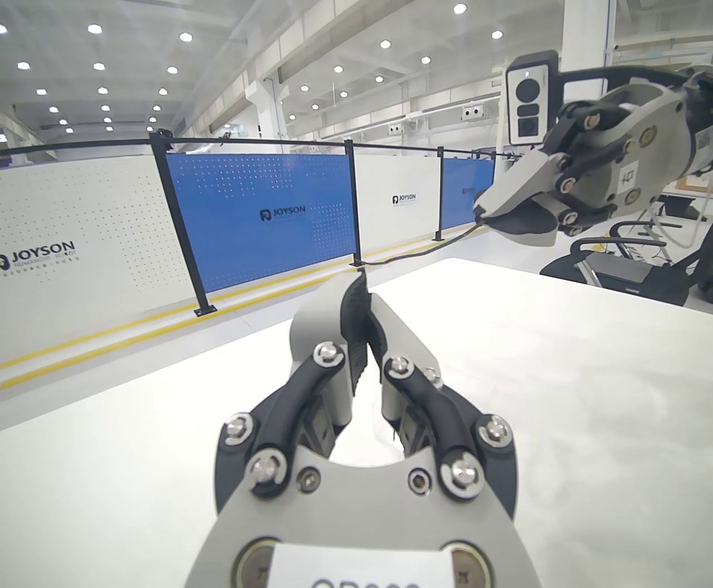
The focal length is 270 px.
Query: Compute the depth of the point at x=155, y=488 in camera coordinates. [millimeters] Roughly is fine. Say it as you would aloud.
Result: two hundred twenty-two millimetres
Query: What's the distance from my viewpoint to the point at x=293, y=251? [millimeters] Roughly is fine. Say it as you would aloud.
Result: two thousand three hundred seven millimetres
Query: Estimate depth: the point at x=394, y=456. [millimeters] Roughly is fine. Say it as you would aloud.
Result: two hundred forty-three millimetres
